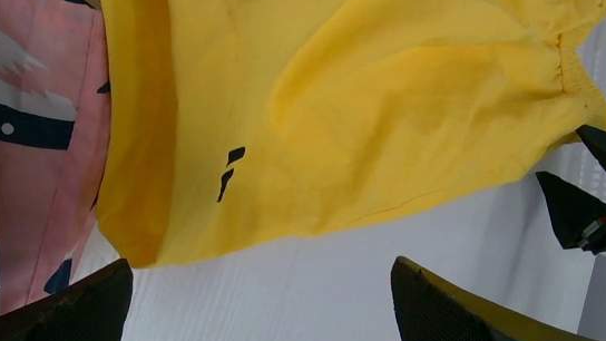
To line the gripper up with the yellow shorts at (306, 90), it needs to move 2.6 cm right.
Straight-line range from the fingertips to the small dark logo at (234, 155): 6.5 cm.
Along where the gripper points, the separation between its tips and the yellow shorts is 11.0 cm.
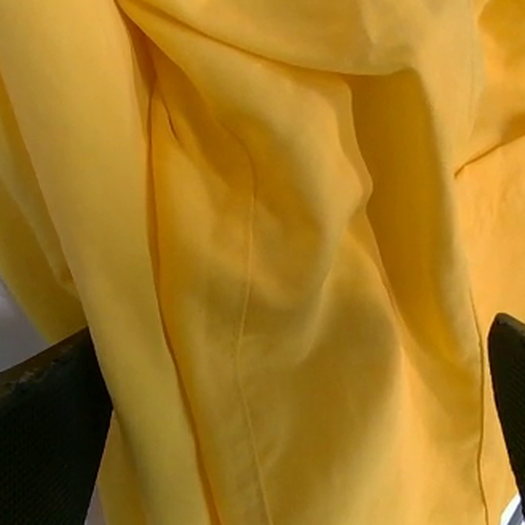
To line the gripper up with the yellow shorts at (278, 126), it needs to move 0.4 cm left.
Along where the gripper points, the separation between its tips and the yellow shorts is 2.4 cm.
